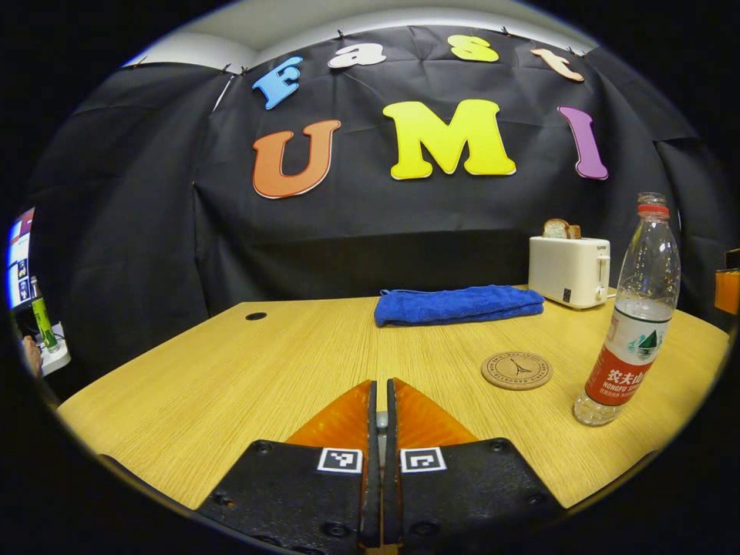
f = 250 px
Input: Range to point x=516, y=202, in millimeters?
Output: Approx. 536 mm
Input: Figure out whether point x=238, y=441 or point x=445, y=241 is nearer the camera.
Output: Point x=238, y=441
Input: Relative to point x=459, y=194, how far back does point x=261, y=144 sit, in millimeters?
Output: Approx. 102 mm
Input: How far from the camera would you say point x=267, y=215 is, in millimeters?
Output: Approx. 676 mm
Input: How far into the scene is point x=303, y=418, counting from the camera, in millimeters?
Output: Approx. 198 mm
Input: Determine the distance from point x=267, y=215 to point x=445, y=241. Report lengths in millimeters.
Output: Approx. 516 mm
